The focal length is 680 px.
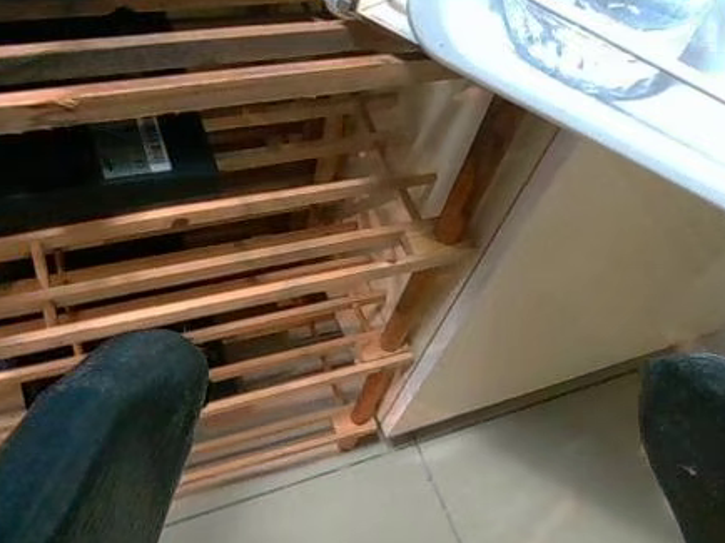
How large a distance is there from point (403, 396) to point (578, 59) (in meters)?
0.621

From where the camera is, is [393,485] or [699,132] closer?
[699,132]

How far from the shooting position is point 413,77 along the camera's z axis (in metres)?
0.352

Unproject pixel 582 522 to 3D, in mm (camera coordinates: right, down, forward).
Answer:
(293, 333, 875)

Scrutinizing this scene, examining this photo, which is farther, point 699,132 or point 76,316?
point 76,316

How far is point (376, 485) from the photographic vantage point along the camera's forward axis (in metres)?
0.861

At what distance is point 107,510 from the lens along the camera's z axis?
0.067 metres

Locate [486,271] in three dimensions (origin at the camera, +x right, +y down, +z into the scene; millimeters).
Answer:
(104, 0, 560)

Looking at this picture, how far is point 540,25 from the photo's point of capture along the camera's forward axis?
220 mm

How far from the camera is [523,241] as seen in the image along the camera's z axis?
1.727 feet

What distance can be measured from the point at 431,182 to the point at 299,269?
0.128 meters

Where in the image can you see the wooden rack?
(169, 253)

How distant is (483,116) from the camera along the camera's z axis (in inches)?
17.49

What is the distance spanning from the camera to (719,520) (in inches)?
3.19

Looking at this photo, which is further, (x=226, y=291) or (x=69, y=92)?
(x=226, y=291)

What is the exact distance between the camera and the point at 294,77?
0.322m

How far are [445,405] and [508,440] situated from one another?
0.446 feet
